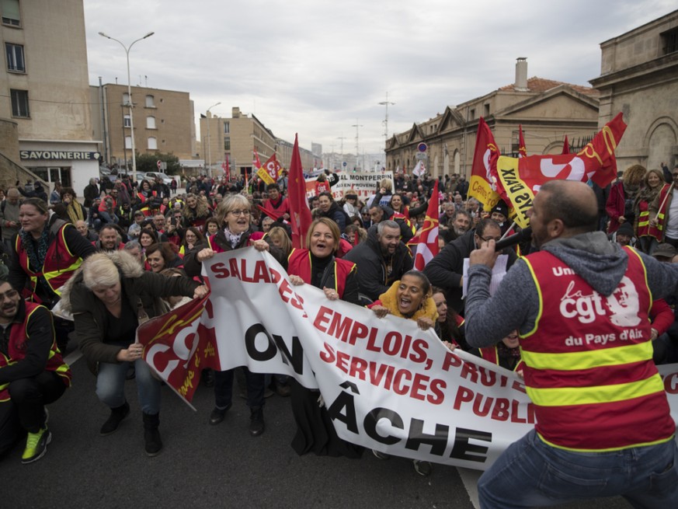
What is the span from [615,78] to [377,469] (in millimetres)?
19900

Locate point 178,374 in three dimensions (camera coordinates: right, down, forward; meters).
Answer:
(-1.28, 0.96, 3.71)

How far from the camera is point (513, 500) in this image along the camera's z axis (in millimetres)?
1970

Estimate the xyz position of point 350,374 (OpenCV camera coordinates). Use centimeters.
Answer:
(8, 86, 333)

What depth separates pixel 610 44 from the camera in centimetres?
1861

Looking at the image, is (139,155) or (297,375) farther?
(139,155)

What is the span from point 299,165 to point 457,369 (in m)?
2.66

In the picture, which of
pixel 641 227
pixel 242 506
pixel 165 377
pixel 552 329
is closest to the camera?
pixel 552 329

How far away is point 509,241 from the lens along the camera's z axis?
88.6 inches

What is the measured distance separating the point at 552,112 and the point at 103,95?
208ft

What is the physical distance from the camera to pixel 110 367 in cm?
383

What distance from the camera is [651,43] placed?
16953 mm

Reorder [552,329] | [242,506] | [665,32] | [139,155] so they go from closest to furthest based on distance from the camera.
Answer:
[552,329], [242,506], [665,32], [139,155]

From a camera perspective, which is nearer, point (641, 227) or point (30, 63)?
point (641, 227)

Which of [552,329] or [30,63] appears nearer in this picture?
[552,329]

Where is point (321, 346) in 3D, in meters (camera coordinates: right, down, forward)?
(-0.13, 0.67, 3.42)

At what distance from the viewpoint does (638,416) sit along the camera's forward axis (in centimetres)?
179

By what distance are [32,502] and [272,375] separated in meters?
2.34

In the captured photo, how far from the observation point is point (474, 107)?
39.3 meters

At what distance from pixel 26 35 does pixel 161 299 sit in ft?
127

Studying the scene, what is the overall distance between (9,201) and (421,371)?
9.96 metres

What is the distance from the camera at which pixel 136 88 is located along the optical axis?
72.3 metres

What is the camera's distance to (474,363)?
3.22 m
